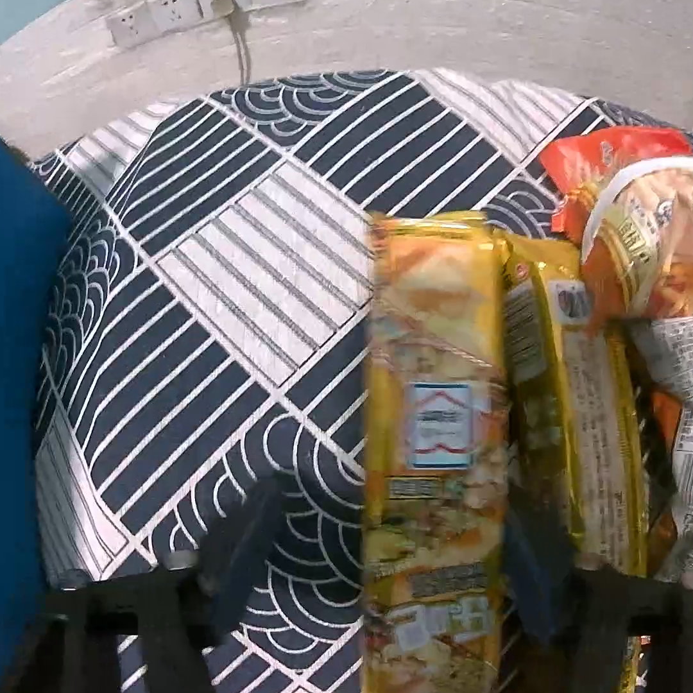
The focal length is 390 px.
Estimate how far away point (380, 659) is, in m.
0.092
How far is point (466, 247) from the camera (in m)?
0.120
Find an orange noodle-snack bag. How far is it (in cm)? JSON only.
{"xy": [678, 240], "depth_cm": 8.0}
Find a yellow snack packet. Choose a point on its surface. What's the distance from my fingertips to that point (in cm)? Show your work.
Where the fingertips would meet: at (381, 482), depth ~ 13.1 cm
Yellow snack packet: at (436, 400), depth ~ 10.8 cm
Ahead = object depth - fingertip depth = 10.8 - 13.1 = -2.3 cm
Right of the fingertips ~ 1.5 cm
Down from the fingertips ~ -2.9 cm
Total distance = sqrt(ahead**2 + right**2 + down**2) = sqrt((-2.3)**2 + 1.5**2 + (-2.9)**2) = 4.0 cm
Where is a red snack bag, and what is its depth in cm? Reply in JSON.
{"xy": [582, 162], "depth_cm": 13.0}
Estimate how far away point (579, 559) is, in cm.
7.5
